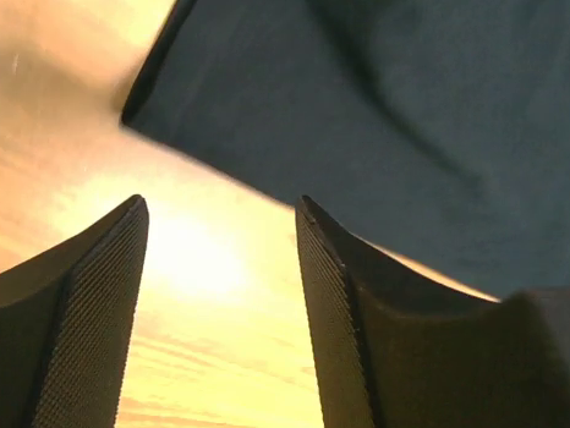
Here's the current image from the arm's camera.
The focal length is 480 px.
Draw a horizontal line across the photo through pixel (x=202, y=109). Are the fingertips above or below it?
Below

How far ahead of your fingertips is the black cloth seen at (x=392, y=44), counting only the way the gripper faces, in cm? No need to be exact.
12 cm

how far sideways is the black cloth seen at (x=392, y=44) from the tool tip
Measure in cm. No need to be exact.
Right: 8 cm

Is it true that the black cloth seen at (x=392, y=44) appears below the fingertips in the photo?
No

